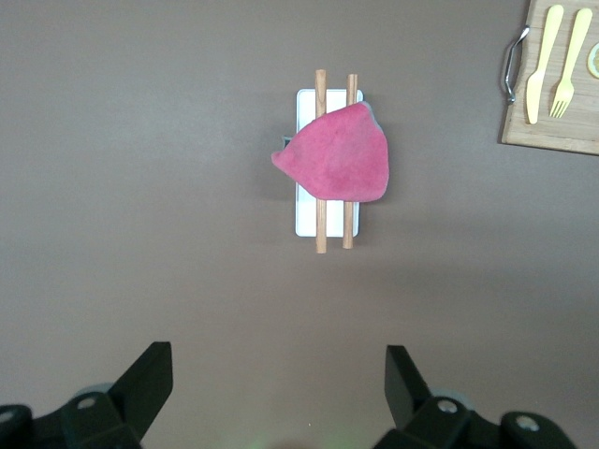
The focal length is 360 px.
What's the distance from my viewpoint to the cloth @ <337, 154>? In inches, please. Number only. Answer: 18.7
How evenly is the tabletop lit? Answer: The light is soft and somewhat uneven, with a paler patch toward the upper left and faint shadows around the objects.
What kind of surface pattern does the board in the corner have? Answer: Wood grain
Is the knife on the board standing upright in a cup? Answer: No, it is lying flat on the board.
